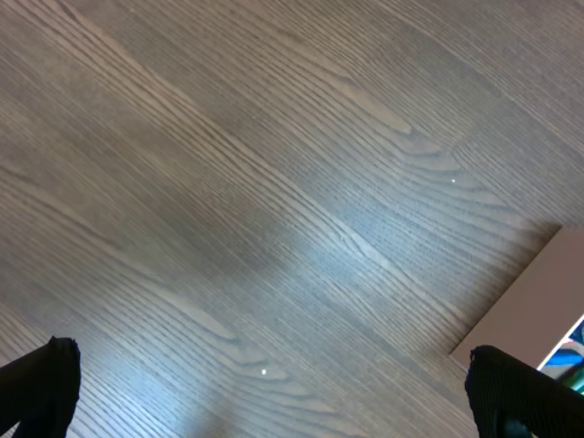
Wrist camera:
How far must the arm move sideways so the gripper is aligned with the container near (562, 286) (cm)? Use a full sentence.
Measured left/right from the fingertips, the container near (562, 286) sits 25.8 cm right.
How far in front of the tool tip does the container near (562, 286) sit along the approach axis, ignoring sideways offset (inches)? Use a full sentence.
Moving straight along its axis, the tool tip reaches the level of the container near (562, 286) after 8.7 in.
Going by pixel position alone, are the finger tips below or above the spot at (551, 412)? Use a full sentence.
The finger tips appear above the spot at (551, 412) in the shot.
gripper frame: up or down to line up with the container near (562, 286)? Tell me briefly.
It's down in the gripper's frame.
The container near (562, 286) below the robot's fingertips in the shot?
No.
